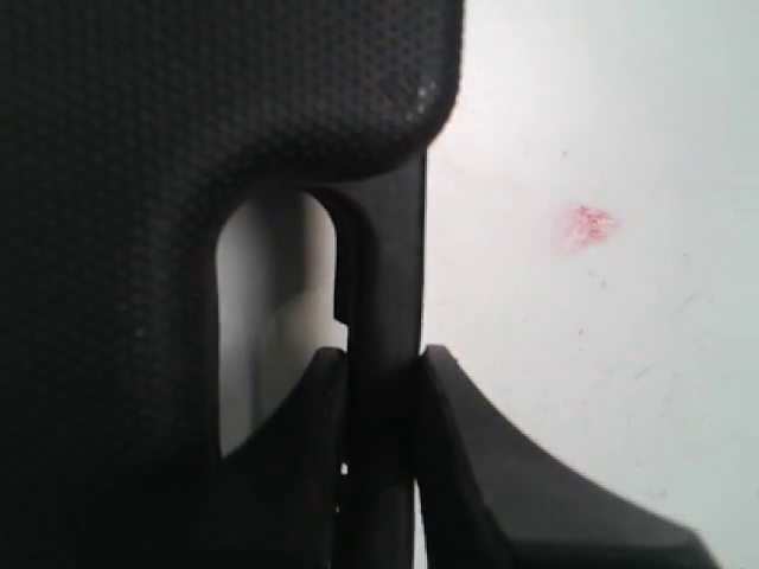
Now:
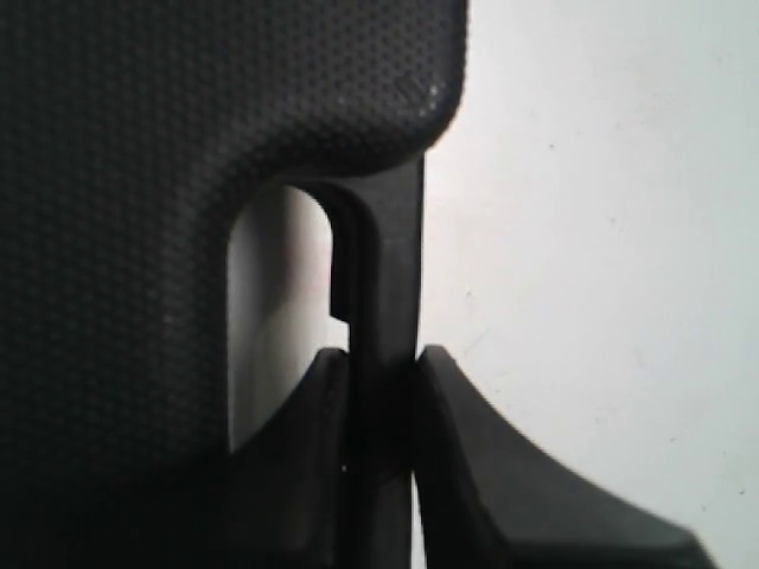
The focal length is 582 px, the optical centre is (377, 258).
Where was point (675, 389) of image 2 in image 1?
out of view
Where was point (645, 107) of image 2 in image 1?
out of view
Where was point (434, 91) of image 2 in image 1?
moved
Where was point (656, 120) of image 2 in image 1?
out of view
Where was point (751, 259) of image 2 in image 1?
out of view
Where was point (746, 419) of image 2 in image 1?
out of view
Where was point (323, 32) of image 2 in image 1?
moved
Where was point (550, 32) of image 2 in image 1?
out of view
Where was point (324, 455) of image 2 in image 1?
on the gripper
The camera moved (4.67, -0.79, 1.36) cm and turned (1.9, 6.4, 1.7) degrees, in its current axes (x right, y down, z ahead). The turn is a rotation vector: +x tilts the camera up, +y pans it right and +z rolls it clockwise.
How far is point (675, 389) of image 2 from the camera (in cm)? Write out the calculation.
Match in image 1: out of view, so can't triangulate
Estimated depth ≈ 21.4 cm
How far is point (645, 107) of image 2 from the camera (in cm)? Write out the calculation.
Match in image 1: out of view, so can't triangulate
Estimated depth ≈ 19.0 cm
